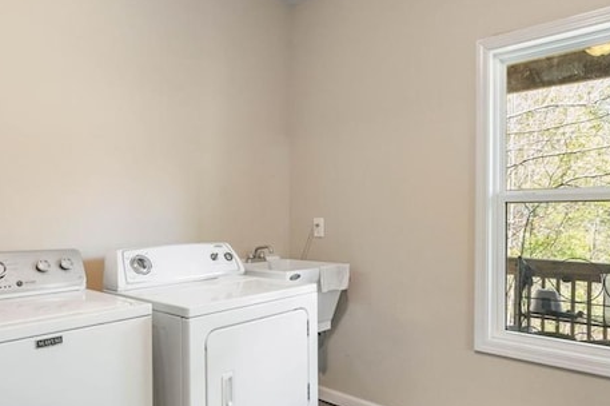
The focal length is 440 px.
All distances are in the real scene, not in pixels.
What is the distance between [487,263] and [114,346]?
1673mm

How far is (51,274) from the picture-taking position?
1.65 meters

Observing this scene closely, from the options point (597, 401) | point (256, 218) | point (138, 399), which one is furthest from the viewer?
point (256, 218)

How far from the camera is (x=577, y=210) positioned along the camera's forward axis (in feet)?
6.50

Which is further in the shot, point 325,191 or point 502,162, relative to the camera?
point 325,191

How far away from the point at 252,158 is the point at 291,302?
1.23m

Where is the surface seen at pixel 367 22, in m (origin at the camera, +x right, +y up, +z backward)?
(0.36, 1.03, -2.62)

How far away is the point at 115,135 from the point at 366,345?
5.80ft

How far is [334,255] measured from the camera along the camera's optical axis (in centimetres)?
274

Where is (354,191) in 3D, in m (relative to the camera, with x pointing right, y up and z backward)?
(0.29, 0.06, -2.64)

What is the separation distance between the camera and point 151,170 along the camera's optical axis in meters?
2.26

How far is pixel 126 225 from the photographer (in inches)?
84.4

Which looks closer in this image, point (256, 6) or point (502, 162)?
point (502, 162)

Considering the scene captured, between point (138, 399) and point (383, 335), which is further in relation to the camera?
point (383, 335)

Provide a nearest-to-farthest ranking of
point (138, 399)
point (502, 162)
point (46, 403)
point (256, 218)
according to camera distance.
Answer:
point (46, 403)
point (138, 399)
point (502, 162)
point (256, 218)

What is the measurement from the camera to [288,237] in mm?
2979

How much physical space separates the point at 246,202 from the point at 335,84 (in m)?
0.90

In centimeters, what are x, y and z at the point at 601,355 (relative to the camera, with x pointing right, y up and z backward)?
(124, -64, -183)

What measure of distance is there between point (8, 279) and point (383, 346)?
73.0 inches

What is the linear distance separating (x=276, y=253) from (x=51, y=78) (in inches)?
62.3

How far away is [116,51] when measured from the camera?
215 cm

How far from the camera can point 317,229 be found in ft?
9.27

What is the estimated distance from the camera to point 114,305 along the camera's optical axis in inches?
56.3
